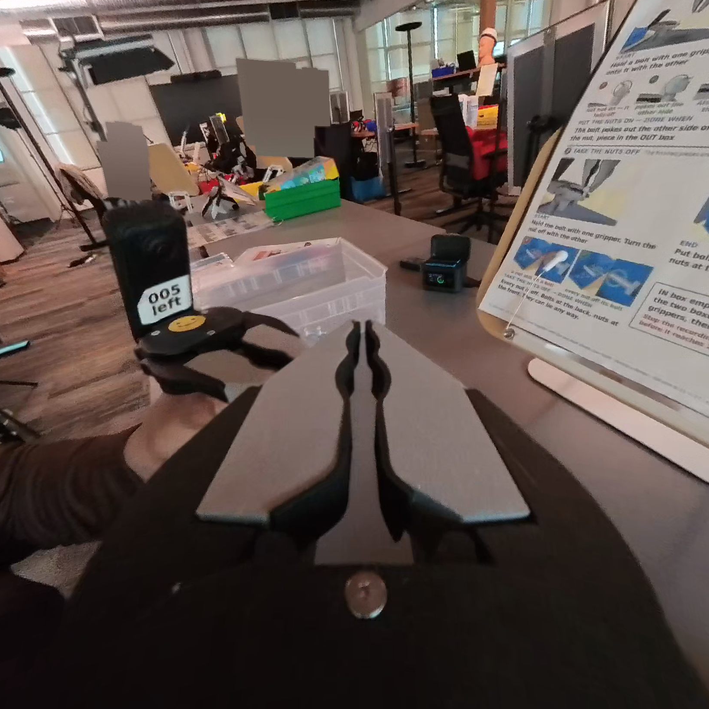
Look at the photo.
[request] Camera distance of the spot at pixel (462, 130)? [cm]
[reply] 232
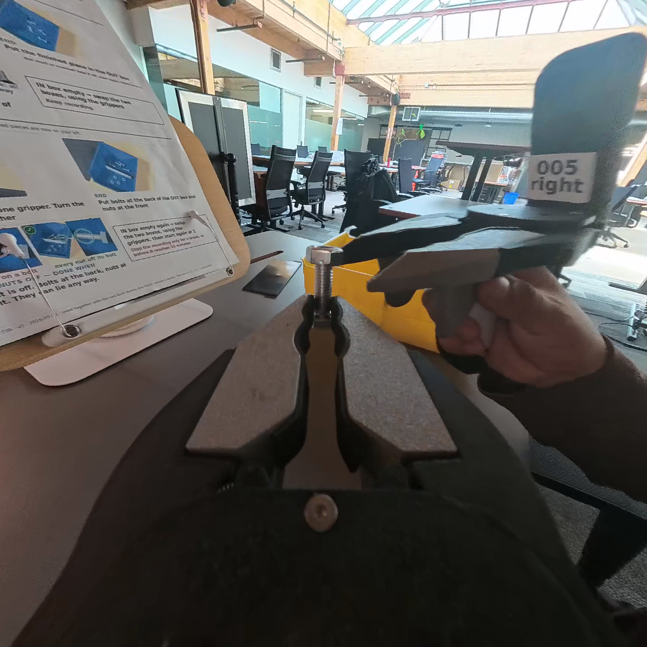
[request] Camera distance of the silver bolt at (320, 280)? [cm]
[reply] 13
